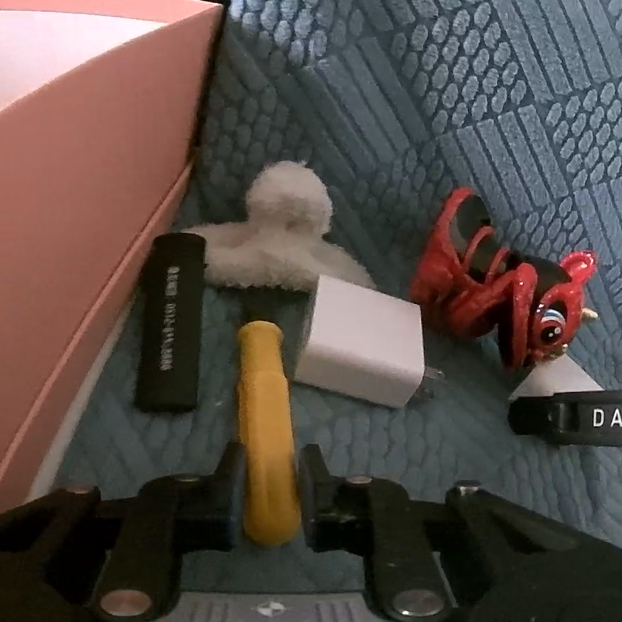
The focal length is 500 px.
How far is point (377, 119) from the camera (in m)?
0.224
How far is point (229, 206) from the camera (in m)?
0.247
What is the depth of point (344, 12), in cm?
18.9
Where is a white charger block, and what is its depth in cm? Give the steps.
Position in the image: (360, 341)
Opposite edges: (303, 326), (424, 359)
Size in the image = √((424 − 303)² + (359 − 326)²) = 125 px
Actual size ≈ 5.4 cm
Distance from the camera = focal length × actual size ÷ size in the image = 500 × 5.4 ÷ 125 = 21.6 cm
